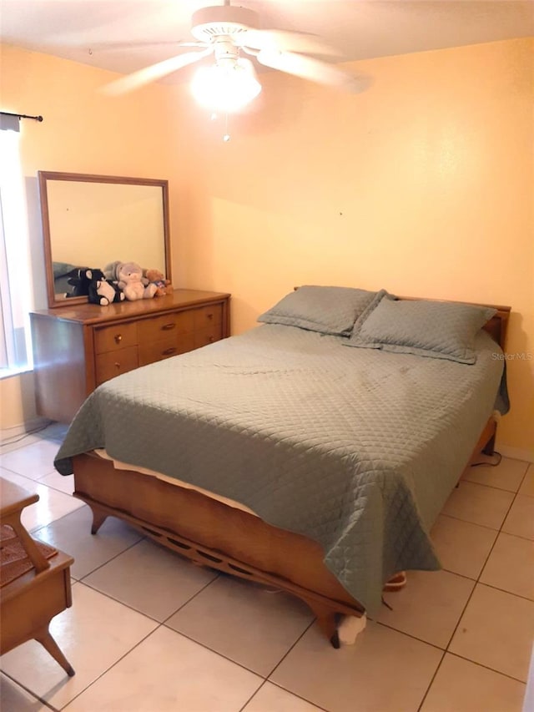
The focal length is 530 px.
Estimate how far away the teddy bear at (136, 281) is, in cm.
361.9
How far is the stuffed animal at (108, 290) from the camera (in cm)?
340.6
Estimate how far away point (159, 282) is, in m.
3.850
